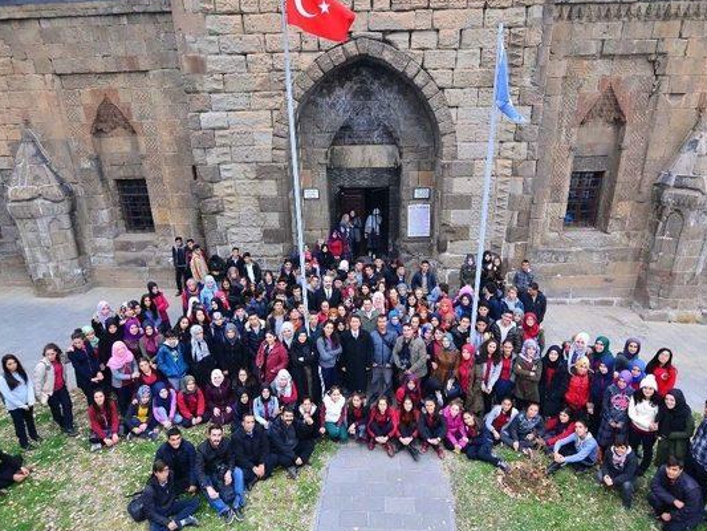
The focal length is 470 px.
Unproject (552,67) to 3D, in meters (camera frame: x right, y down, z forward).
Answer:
(4.38, -4.37, 10.45)

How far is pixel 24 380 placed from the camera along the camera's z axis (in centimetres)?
682

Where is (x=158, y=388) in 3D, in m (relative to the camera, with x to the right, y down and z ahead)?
(-3.02, 1.90, 7.26)

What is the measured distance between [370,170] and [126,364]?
701cm

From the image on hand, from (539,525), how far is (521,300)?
14.0 feet

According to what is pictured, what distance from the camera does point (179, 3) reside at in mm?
9375

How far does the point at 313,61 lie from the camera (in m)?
9.76

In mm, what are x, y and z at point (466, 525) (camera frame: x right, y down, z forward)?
(1417, 3263, 5890)

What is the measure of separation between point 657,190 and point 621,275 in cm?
220

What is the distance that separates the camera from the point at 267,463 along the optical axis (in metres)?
6.51

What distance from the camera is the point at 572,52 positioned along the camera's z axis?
34.2 feet

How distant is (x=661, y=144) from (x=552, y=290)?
164 inches

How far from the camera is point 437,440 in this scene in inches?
272

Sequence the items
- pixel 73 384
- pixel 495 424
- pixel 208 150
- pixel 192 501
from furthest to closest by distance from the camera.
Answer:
pixel 208 150 > pixel 73 384 > pixel 495 424 > pixel 192 501

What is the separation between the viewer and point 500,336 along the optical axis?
7.93 metres

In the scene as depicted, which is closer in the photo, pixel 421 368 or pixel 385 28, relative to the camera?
pixel 421 368

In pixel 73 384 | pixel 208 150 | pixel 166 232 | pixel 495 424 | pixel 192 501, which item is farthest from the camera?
pixel 166 232

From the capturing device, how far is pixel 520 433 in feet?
23.2

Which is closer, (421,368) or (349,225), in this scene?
(421,368)

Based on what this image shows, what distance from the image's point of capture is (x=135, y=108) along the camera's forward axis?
11323mm

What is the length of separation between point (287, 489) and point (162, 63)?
377 inches

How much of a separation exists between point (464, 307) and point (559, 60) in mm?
6008
